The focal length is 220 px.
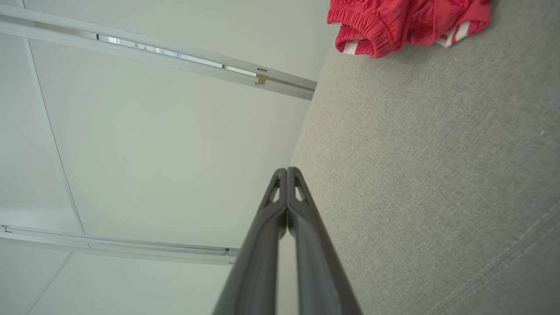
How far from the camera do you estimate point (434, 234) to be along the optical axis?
0.181 meters

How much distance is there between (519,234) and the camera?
0.133 m

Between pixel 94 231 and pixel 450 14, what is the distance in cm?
142.8

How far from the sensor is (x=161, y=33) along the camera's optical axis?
0.614 metres

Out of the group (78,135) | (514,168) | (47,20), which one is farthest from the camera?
(78,135)

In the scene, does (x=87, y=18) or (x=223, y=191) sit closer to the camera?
(x=87, y=18)

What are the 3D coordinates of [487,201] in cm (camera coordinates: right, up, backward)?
(14.8, -3.2, -14.8)

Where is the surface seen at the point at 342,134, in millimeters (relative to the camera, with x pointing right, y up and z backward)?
(96, 33, -329)

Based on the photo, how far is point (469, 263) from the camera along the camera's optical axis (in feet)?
0.517

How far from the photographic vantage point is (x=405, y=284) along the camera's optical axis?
0.668ft

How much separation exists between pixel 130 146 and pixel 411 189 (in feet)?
3.054

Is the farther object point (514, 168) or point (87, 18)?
point (87, 18)

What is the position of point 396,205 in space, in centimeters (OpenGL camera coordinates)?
(11.8, -5.0, -21.7)

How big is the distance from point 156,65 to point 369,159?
689mm

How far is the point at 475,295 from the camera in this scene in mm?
153

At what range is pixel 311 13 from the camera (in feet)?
2.213

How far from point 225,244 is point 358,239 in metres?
1.157

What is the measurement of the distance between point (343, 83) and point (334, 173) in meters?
0.151

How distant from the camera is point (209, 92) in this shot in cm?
72.1

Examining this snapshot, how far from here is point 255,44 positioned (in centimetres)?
67.8

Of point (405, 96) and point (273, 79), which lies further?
point (273, 79)

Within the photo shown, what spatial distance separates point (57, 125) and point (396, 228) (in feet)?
3.447

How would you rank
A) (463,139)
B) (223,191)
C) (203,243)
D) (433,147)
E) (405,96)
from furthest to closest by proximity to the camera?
1. (203,243)
2. (223,191)
3. (405,96)
4. (433,147)
5. (463,139)
